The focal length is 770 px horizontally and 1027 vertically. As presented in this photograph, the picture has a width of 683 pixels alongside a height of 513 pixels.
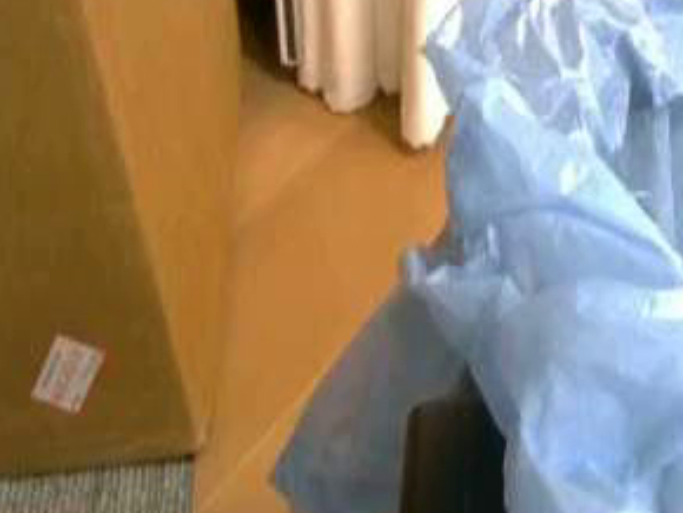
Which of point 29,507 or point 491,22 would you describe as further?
point 29,507

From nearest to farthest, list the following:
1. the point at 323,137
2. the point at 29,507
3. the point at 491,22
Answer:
the point at 491,22 → the point at 29,507 → the point at 323,137

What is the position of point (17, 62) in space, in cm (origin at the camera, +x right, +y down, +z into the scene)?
(-13.7, -6.1, 36.2)

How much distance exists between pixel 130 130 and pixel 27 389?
0.15 m

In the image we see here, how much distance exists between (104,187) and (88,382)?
0.373ft

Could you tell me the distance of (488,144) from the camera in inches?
3.80

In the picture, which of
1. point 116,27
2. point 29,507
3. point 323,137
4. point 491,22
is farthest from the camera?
point 323,137

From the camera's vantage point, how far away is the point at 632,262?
92 mm

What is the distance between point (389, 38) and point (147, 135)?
12.14 inches

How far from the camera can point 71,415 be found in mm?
486

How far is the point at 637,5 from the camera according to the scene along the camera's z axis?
112mm

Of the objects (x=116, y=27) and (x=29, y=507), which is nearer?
(x=116, y=27)

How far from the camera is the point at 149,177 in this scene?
0.43 m

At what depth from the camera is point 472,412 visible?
0.383 feet

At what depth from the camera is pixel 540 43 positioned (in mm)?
105

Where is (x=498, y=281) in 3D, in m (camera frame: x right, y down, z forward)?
(0.021, 0.002, 0.098)

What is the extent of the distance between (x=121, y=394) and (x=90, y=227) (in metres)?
0.10

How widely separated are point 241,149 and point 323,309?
0.16m

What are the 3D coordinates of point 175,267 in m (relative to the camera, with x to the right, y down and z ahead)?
(-0.094, 0.006, 0.464)

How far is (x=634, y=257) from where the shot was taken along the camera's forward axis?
0.09 meters

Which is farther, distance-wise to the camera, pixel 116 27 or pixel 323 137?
pixel 323 137

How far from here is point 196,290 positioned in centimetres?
50.9

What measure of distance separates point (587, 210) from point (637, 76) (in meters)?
0.03
